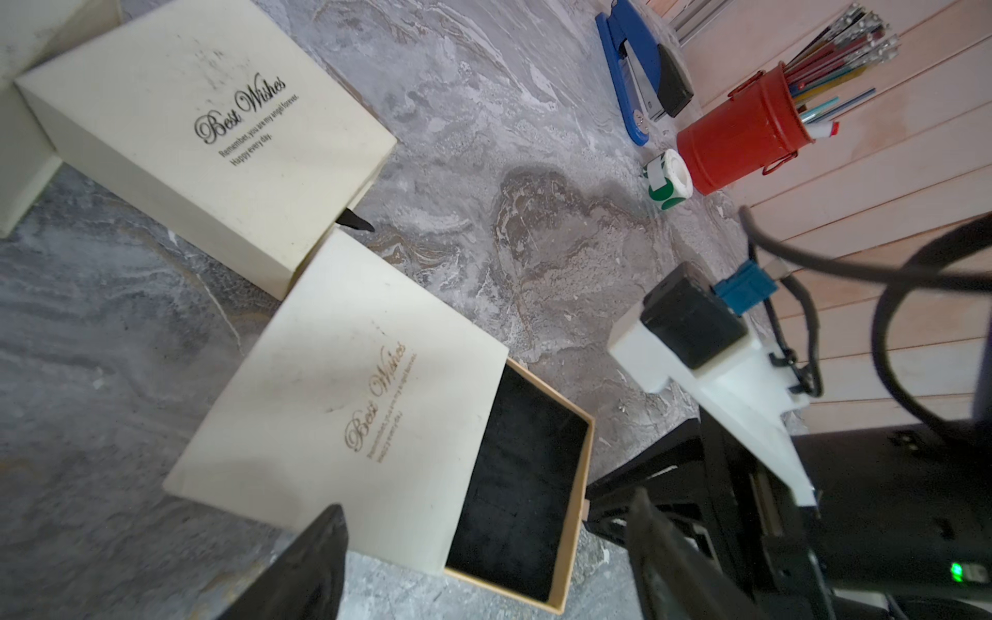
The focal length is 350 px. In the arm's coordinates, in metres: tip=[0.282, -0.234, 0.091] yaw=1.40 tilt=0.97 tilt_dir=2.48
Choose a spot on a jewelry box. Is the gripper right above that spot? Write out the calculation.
Jewelry box: pixel (334, 387)
Where the gripper would land: (423, 498)
Gap right in the image: about -0.035 m
Gap up in the image: about 0.034 m
Image right, in the arm's axes = (cos(yaw), sin(yaw)) = (cos(1.40), sin(1.40)) = (0.170, 0.985)
Image up, in the arm's axes = (-sin(yaw), cos(yaw)) = (-0.985, 0.170)
Move = gap right * image right + gap up * image up = -0.035 * (0.170, 0.985) + 0.034 * (-0.985, 0.170) = (-0.039, -0.029) m
New position = tip + move = (0.282, -0.234) + (-0.039, -0.029) = (0.243, -0.263) m
Distance to move = sqrt((-0.039)^2 + (-0.029)^2) = 0.049 m
Lined up (within 0.02 m)? 0.049 >= 0.02, so no
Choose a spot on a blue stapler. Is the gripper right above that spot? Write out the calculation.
Blue stapler: pixel (639, 81)
Where the gripper would land: (423, 498)
Gap right in the image: about 0.226 m
Gap up in the image: about 0.364 m
Image right, in the arm's axes = (cos(yaw), sin(yaw)) = (cos(1.40), sin(1.40)) = (0.170, 0.985)
Image up, in the arm's axes = (-sin(yaw), cos(yaw)) = (-0.985, 0.170)
Move = gap right * image right + gap up * image up = 0.226 * (0.170, 0.985) + 0.364 * (-0.985, 0.170) = (-0.320, 0.284) m
New position = tip + move = (0.282, -0.234) + (-0.320, 0.284) = (-0.038, 0.050) m
Distance to move = sqrt((-0.320)^2 + 0.284^2) = 0.428 m
Lined up (within 0.02 m)? 0.428 >= 0.02, so no
